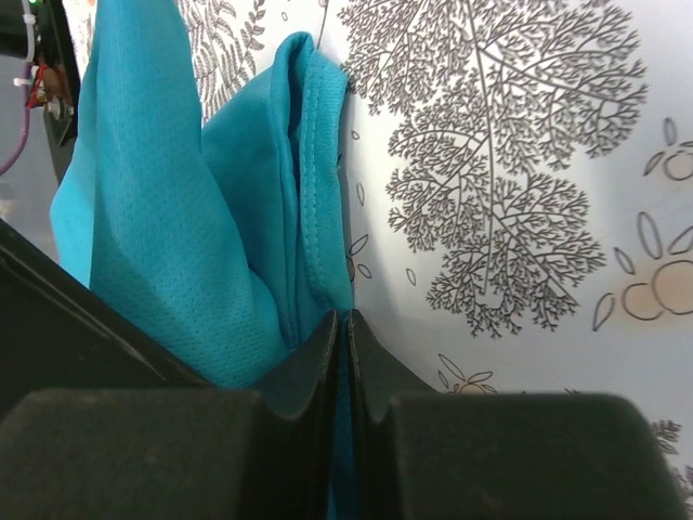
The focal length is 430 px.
**Which one is closer to the lens, pixel (114, 42) or pixel (47, 69), in this image?**
Pixel (114, 42).

**From where this photo was taken, how far away is the teal shirt at (173, 217) in centimetres?**
9.6 cm.

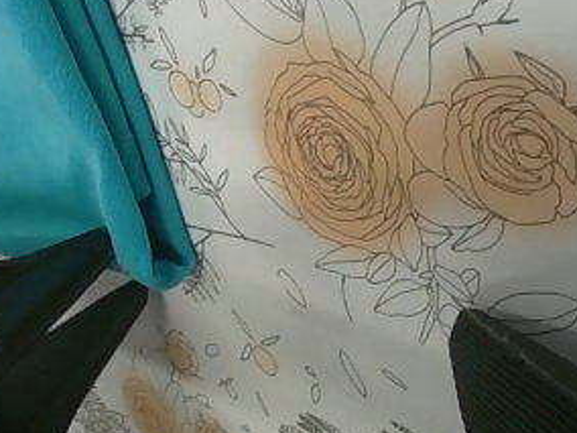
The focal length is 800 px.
**Which one is closer to the lens, pixel (68, 259) or pixel (352, 238), in this image?**
Pixel (352, 238).

**From where this photo was taken, how far away is pixel (252, 190) in centimetres?**
18.7 cm.

